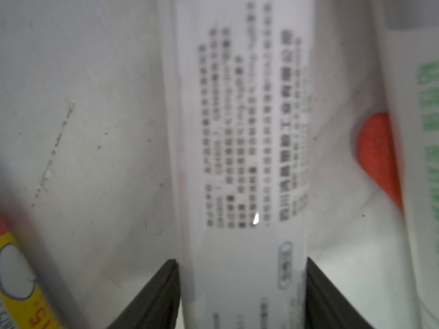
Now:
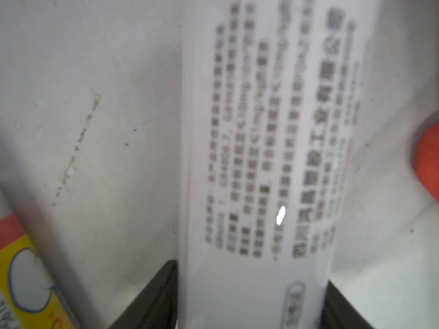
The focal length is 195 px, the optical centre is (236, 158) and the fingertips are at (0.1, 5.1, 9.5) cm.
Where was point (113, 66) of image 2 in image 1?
[86, 79]
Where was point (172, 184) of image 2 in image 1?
[142, 181]
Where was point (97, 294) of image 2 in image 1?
[76, 289]
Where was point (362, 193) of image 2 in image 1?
[315, 182]
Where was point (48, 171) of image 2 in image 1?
[27, 174]
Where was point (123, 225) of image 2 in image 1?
[98, 222]
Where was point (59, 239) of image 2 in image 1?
[40, 238]
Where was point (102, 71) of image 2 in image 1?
[74, 83]
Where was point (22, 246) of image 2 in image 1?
[7, 241]
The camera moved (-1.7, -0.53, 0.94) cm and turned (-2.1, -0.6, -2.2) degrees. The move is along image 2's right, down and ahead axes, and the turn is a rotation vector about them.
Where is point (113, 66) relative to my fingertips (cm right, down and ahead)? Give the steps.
In image 1: (86, 79)
Lens distortion: small
Without the rotation = (86, 79) rotated by (2.1, 0.6, 2.2) degrees = (90, 65)
Shift in x = 90 − 113 = -23 px
Pixels from centre = 90 − 236 = -146 px
Depth = (focal length × move right − pixels from centre × move ahead) ÷ shift = (195 × (-1.7) − (-146) × 0.94) ÷ (-23) = (-331.5 − (-137.24)) ÷ (-23) = -194.26 ÷ (-23) = 8.4 cm
Right of the camera ≈ -5.2 cm
Down from the camera ≈ -3.7 cm
Offset = (right, down, depth) − fingertips = (-5.2, -3.7, 8.4) − (0.1, 5.1, 9.5) = (-5.3, -8.8, -1.1) cm
Between the fingers? no
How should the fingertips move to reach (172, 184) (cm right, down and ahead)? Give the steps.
In image 1: (142, 181)
Lens distortion: small
Without the rotation = (142, 181) rotated by (2.1, 0.6, 2.2) degrees = (144, 170)
Shift in x = 144 − 172 = -28 px
Pixels from centre = 144 − 236 = -92 px
Depth = (focal length × move right − pixels from centre × move ahead) ÷ shift = (195 × (-1.7) − (-92) × 0.94) ÷ (-28) = (-331.5 − (-86.48)) ÷ (-28) = -245.02 ÷ (-28) = 8.8 cm
Right of the camera = (x − centre x) × depth ÷ focal length = (172 − 236) × 8.8 ÷ 195 = -2.9 cm
Down from the camera = (y − centre y) × depth ÷ focal length = (184 − 158) × 8.8 ÷ 195 = 1.2 cm
Offset = (right, down, depth) − fingertips = (-2.9, 1.2, 8.8) − (0.1, 5.1, 9.5) = (-3.0, -3.9, -0.7) cm
Between the fingers? no
